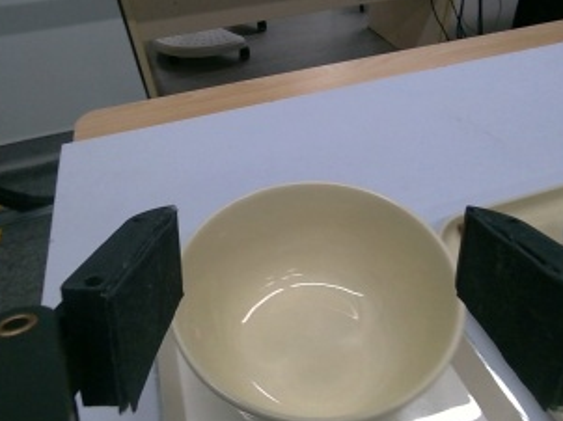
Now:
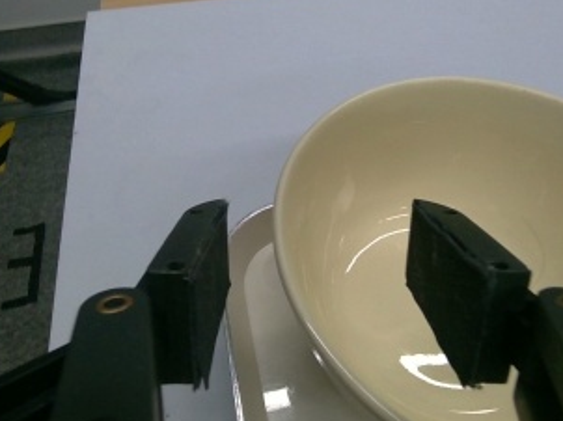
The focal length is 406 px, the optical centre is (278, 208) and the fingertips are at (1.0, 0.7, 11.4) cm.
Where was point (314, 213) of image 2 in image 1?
[207, 282]
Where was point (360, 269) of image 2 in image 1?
[255, 318]
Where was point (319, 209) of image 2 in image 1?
[212, 279]
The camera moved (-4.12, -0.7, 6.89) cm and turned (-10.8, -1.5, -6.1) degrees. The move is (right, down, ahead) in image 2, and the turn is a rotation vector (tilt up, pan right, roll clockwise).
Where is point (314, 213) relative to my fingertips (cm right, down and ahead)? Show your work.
In image 1: (207, 282)
Lens distortion: small
With the camera's turn undone = (207, 282) rotated by (10.8, 1.5, 6.1) degrees = (216, 197)
Shift in x = 216 - 314 = -98 px
Pixels from centre = 216 - 278 = -62 px
Depth = (focal length * move right - pixels from centre * move ahead) / shift = (406 * (-4.12) - (-62) * 6.89) / (-98) = (-1672.72 - (-427.18)) / (-98) = -1245.54 / (-98) = 12.7 cm
Right of the camera = (x - centre x) * depth / focal length = (314 - 278) * 12.7 / 406 = 1.1 cm
Down from the camera = (y - centre y) * depth / focal length = (213 - 208) * 12.7 / 406 = 0.2 cm
Offset = (right, down, depth) - fingertips = (1.1, 0.2, 12.7) - (1.0, 0.7, 11.4) = (0.1, -0.5, 1.3) cm
Would the fingertips close on that exact spot? maybe
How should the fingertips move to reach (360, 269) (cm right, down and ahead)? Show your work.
In image 1: (255, 318)
Lens distortion: small
With the camera's turn undone = (255, 318) rotated by (10.8, 1.5, 6.1) degrees = (259, 237)
Shift in x = 259 - 360 = -101 px
Pixels from centre = 259 - 278 = -19 px
Depth = (focal length * move right - pixels from centre * move ahead) / shift = (406 * (-4.12) - (-19) * 6.89) / (-101) = (-1672.72 - (-130.91)) / (-101) = -1541.81 / (-101) = 15.3 cm
Right of the camera = (x - centre x) * depth / focal length = (360 - 278) * 15.3 / 406 = 3.1 cm
Down from the camera = (y - centre y) * depth / focal length = (269 - 208) * 15.3 / 406 = 2.3 cm
Offset = (right, down, depth) - fingertips = (3.1, 2.3, 15.3) - (1.0, 0.7, 11.4) = (2.1, 1.6, 3.9) cm
Would the fingertips close on that exact spot? no
